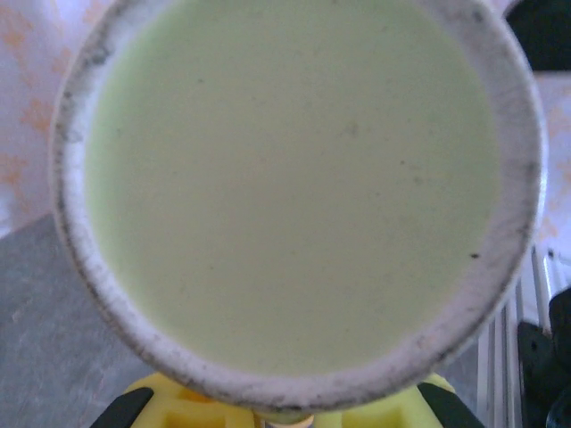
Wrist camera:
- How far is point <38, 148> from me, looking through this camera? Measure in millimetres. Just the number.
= 562
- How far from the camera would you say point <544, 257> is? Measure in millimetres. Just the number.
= 627
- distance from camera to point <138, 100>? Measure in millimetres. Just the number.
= 54
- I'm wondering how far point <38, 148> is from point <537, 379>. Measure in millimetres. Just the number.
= 773
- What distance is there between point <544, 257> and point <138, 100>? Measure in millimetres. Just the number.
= 765
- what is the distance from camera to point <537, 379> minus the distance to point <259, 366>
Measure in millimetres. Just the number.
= 361
